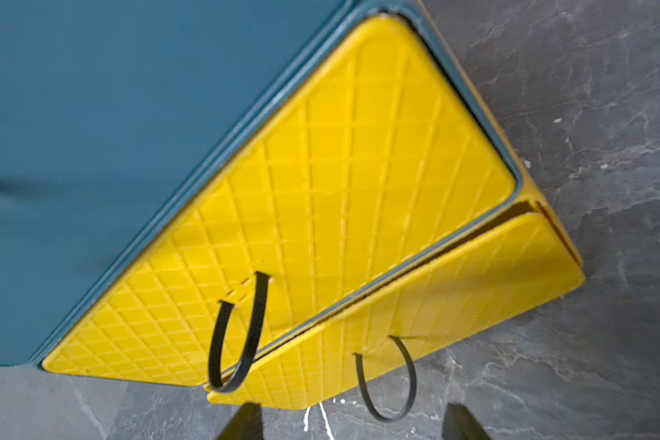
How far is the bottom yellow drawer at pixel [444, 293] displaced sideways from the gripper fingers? 29 millimetres right
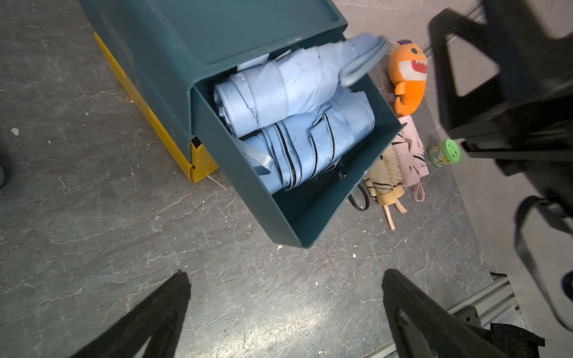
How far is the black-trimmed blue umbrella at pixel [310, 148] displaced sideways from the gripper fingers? 22 millimetres right
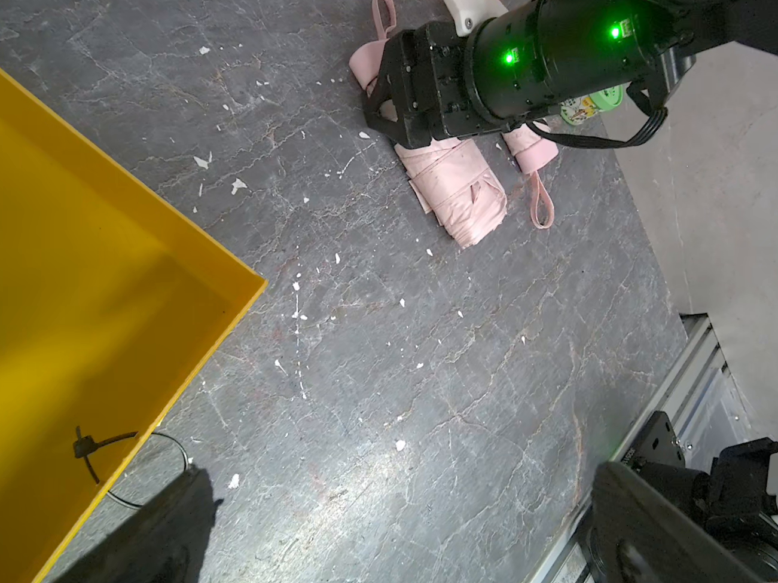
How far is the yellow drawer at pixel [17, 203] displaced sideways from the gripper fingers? 190 millimetres left
